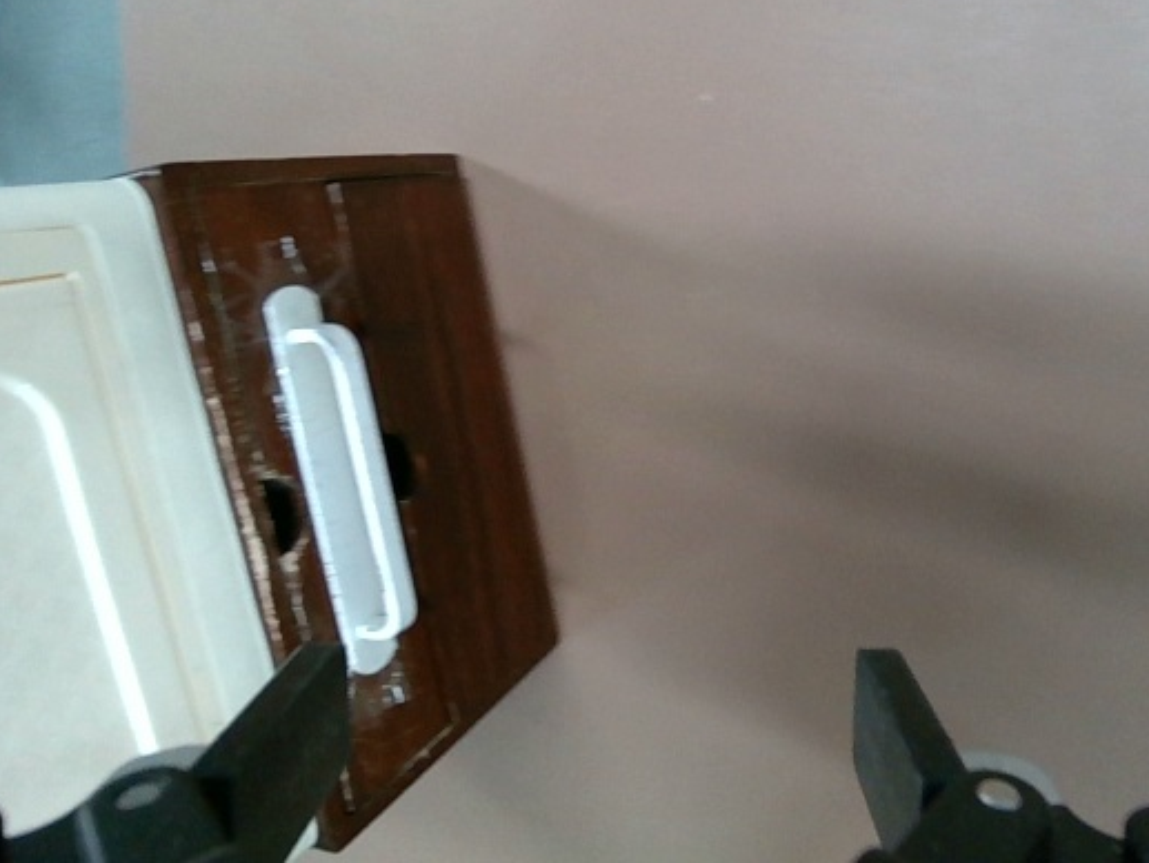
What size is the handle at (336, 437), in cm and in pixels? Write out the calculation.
Real size ~ 20.4 cm
Edges: (301, 288), (389, 658)
Size in pixels = sqrt((389 - 301)**2 + (658 - 288)**2) = 380 px
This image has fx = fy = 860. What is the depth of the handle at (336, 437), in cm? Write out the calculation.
Depth = focal length * real size / size in pixels = 860 * 20.4 / 380 = 46.2 cm
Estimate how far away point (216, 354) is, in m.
0.397
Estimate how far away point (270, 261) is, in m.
0.425
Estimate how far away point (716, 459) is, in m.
0.533
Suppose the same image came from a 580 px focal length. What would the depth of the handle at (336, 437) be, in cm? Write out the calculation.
Depth = focal length * real size / size in pixels = 580 * 20.4 / 380 = 31.1 cm
